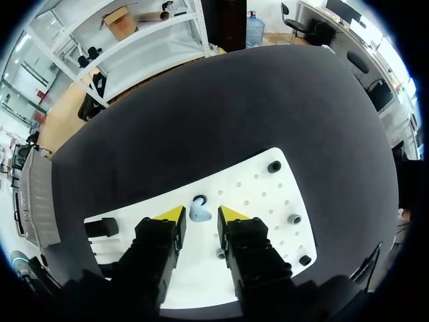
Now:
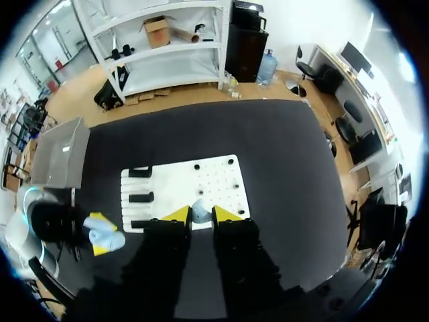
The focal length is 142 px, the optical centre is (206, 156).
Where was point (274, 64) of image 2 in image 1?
[261, 25]
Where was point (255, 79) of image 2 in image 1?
[245, 45]
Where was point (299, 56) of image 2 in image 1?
[286, 13]
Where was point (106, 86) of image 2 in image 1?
[87, 98]
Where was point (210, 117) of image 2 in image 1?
[202, 82]
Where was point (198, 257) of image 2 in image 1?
out of view
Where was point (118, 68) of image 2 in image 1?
[94, 75]
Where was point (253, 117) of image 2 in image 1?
[278, 68]
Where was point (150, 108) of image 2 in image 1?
hidden
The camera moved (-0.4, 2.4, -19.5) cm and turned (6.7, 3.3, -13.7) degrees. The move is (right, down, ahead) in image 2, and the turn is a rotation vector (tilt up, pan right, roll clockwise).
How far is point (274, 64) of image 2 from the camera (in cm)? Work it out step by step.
Same point in image 1: (261, 25)
Lens distortion: too large to triangulate
Depth by eye ≈ 121.9 cm
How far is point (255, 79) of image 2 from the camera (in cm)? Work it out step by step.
Same point in image 1: (245, 45)
Lens distortion: too large to triangulate
Depth by eye ≈ 147.0 cm
